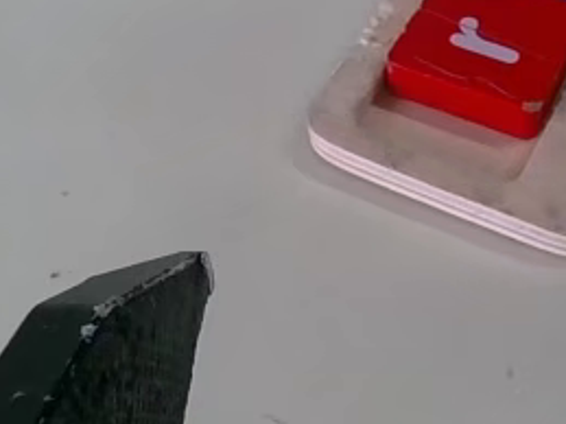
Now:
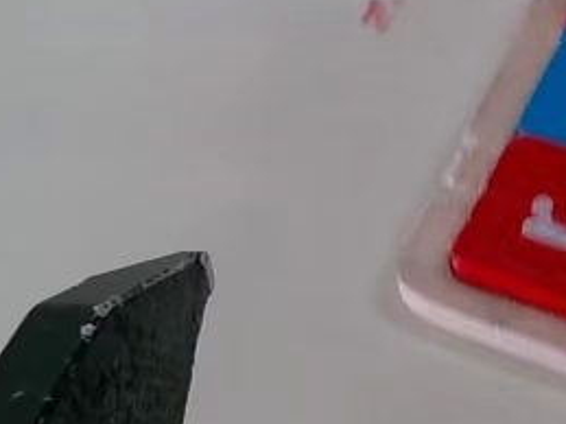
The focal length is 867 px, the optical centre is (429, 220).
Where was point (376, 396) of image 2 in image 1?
[276, 222]
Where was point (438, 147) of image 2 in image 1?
[355, 12]
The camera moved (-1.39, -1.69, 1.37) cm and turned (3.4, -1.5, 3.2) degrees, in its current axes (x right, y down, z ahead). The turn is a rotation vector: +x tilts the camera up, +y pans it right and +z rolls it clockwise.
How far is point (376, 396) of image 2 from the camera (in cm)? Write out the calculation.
Same point in image 1: (276, 222)
Lens distortion: small
Corrected for the turn = (276, 222) rotated by (-3.4, 1.5, -3.2) degrees = (301, 281)
Parallax in y = 281 − 396 = -115 px
Pixels from centre = 281 − 220 = 61 px
Depth = (focal length × move down − pixels from centre × move ahead) / parallax = (867 × (-1.69) − 61 × 1.37) / (-115) = (-1465.23 − 83.57) / (-115) = -1548.8 / (-115) = 13.5 cm
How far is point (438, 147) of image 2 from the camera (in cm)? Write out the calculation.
Same point in image 1: (355, 12)
Lens distortion: small
Corrected for the turn = (355, 12) rotated by (-3.4, 1.5, -3.2) degrees = (369, 70)
Parallax in y = 70 − 147 = -77 px
Pixels from centre = 70 − 220 = -150 px
Depth = (focal length × move down − pixels from centre × move ahead) / parallax = (867 × (-1.69) − (-150) × 1.37) / (-77) = (-1465.23 − (-205.5)) / (-77) = -1259.73 / (-77) = 16.4 cm
